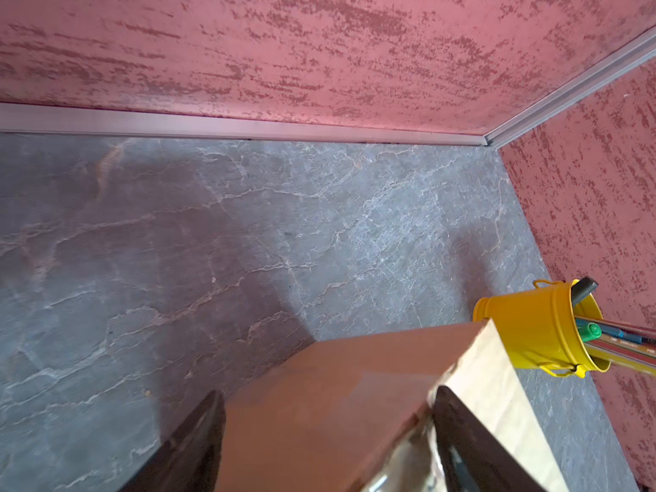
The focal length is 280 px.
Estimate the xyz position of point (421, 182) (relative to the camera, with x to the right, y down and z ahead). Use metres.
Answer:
(0.140, -0.089, 0.425)

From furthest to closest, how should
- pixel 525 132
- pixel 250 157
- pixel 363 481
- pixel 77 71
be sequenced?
pixel 525 132, pixel 250 157, pixel 77 71, pixel 363 481

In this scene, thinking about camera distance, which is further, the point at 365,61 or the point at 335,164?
the point at 335,164

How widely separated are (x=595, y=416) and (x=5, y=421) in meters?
0.774

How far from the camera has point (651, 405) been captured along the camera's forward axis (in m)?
0.542

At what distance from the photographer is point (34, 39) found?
172 millimetres

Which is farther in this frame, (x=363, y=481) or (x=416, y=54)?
(x=416, y=54)

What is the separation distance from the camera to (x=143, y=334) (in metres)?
0.195

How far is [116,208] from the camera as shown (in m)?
0.207

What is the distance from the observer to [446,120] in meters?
0.490

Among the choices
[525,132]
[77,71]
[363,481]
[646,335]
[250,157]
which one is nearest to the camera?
[363,481]

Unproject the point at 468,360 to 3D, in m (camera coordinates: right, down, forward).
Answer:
(0.057, 0.043, 0.117)

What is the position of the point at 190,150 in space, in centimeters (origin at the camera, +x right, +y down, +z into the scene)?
(-11.9, -7.8, 24.8)

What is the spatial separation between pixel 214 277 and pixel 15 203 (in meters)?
0.126

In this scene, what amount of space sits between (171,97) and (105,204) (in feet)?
0.345

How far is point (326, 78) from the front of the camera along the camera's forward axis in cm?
28.9

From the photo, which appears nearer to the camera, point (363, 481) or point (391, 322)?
point (363, 481)

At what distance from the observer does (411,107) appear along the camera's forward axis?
401mm

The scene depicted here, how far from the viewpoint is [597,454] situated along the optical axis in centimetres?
48.3

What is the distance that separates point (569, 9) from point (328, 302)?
0.404 metres

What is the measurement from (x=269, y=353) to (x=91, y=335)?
118 millimetres

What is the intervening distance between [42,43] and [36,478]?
0.234m

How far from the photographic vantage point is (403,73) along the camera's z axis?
0.320 m
